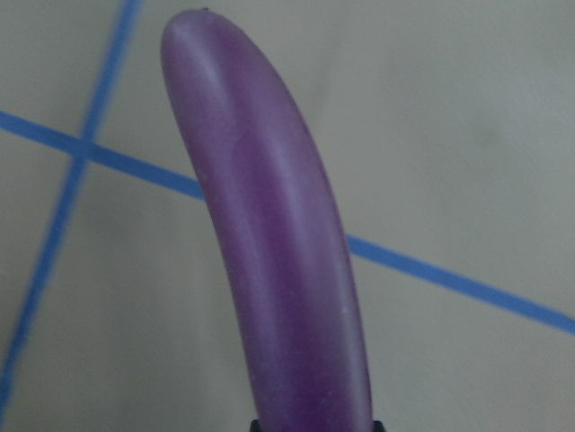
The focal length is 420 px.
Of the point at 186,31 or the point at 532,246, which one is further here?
the point at 532,246

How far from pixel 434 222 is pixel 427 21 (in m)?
0.118

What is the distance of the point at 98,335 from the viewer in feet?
0.788

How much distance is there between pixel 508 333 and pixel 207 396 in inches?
7.14

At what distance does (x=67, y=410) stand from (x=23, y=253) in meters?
0.094

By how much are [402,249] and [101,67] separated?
0.203m

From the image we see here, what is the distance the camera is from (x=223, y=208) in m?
0.115

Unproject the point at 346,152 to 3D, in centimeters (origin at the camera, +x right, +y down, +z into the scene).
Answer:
(3.4, -3.8, 24.3)

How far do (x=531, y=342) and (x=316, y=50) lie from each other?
214 millimetres

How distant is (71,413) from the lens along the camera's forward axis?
0.240 m

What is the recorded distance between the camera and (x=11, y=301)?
238mm

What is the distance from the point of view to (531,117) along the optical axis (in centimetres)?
24.6

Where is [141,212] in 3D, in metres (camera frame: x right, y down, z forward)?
(-0.084, -0.003, 0.240)

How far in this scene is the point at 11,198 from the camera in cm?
23.7

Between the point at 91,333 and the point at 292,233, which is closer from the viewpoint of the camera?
the point at 292,233

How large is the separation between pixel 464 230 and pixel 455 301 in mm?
42

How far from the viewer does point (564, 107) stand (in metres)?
0.247

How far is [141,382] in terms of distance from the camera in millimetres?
241

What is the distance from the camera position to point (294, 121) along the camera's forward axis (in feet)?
0.381

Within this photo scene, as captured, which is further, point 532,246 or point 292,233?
point 532,246

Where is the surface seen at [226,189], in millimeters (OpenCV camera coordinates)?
(-16, -8, 113)
